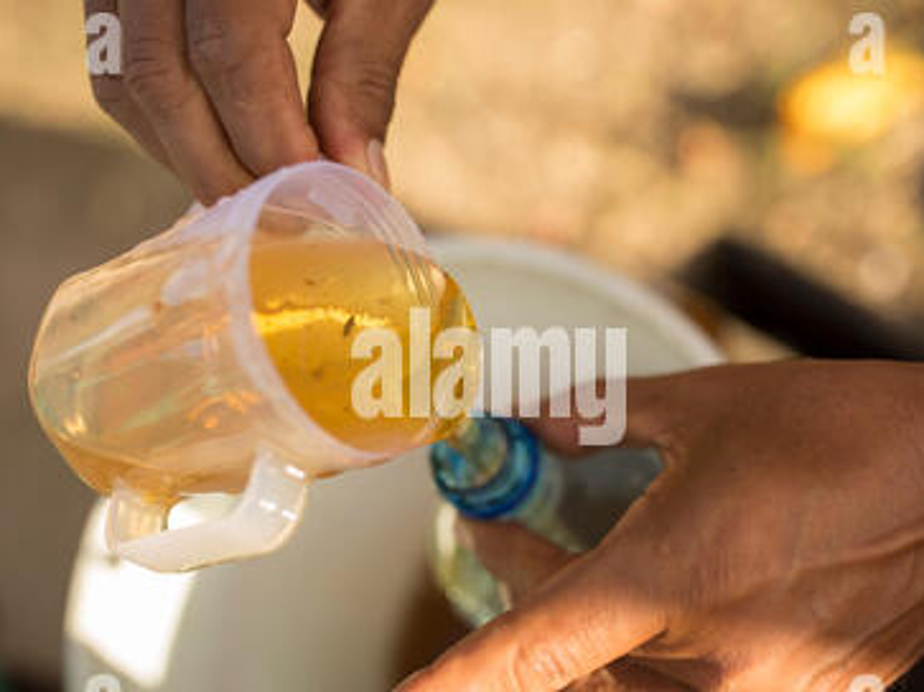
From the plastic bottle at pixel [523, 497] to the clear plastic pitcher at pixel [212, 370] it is 12.7 cm.
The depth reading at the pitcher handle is 34.0 cm.
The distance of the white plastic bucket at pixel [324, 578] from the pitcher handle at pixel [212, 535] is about 18.7 cm.
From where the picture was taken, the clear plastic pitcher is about 34.8 cm away.
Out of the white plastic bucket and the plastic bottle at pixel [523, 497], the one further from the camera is the white plastic bucket.
